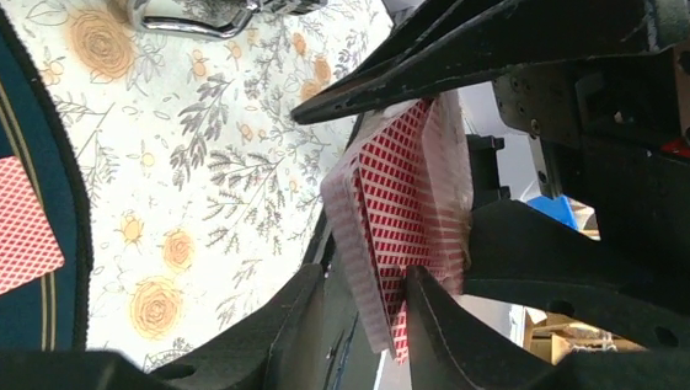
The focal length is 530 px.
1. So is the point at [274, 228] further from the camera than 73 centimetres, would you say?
no
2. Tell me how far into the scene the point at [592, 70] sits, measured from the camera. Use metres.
approx. 0.162 metres
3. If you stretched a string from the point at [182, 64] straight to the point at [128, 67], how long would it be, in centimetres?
approx. 4.7 centimetres
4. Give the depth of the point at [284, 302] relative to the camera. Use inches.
approx. 4.4 inches
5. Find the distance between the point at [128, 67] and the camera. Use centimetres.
approx. 35.8 centimetres
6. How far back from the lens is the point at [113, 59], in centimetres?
approx. 34.9 centimetres
